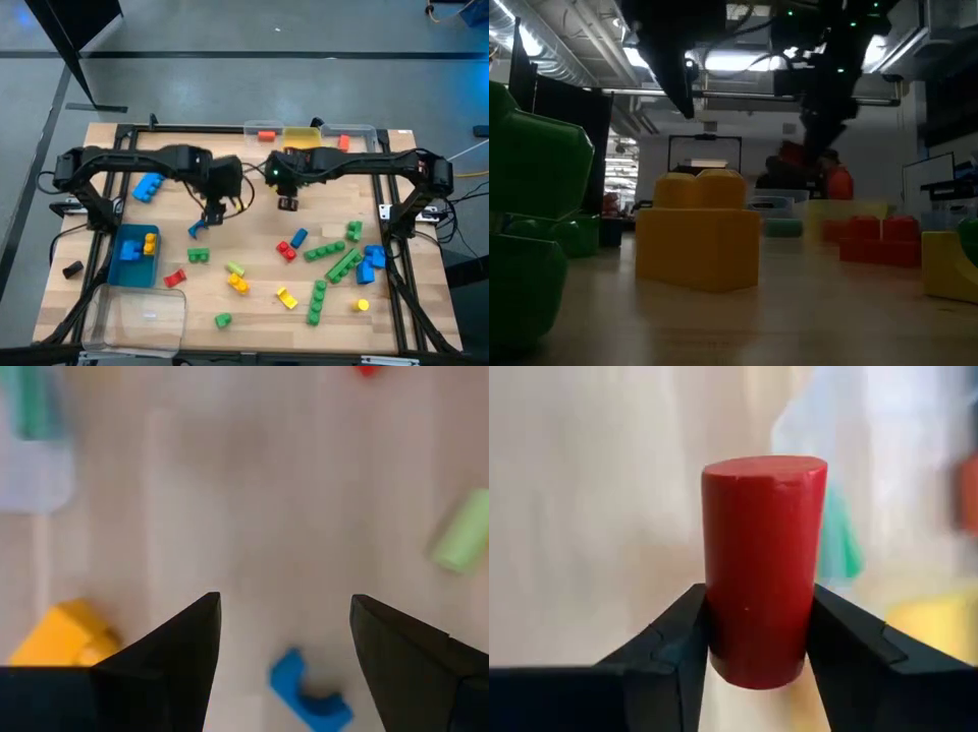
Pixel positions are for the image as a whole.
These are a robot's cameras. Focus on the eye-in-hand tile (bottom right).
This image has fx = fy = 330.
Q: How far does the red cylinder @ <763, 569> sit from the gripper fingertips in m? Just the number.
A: 0.032
